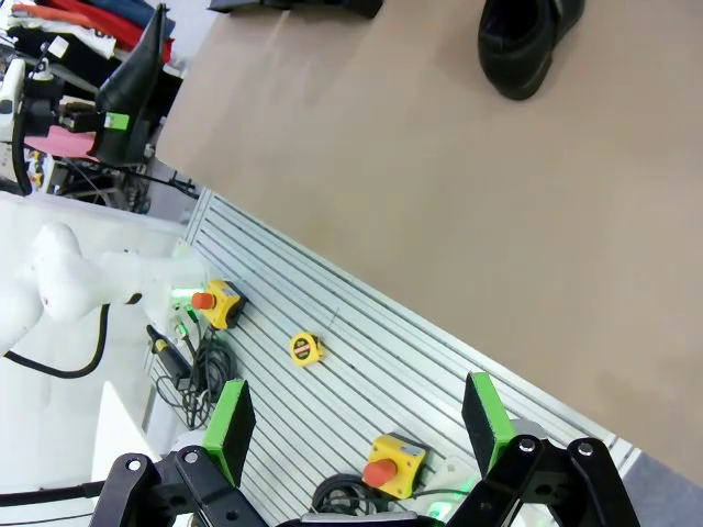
Give the depth of the yellow tape measure at [305, 349] relative to the camera. [mm]
699mm.
Give me the direct distance from the single shoe at [527, 40] to the spot at pixel [84, 222]. [mm]
1836mm.
please estimate depth for the spot at pixel [78, 474]
[mm]
1934mm.
is the single shoe at [527, 40] behind the spot at pixel [277, 202] depth-wise
Reply YES or NO.
NO.
Camera distance of the spot at pixel [52, 104] in mm?
410mm.
Of the spot at pixel [84, 222] and the spot at pixel [234, 266], which lies nearer to the camera?
The spot at pixel [234, 266].
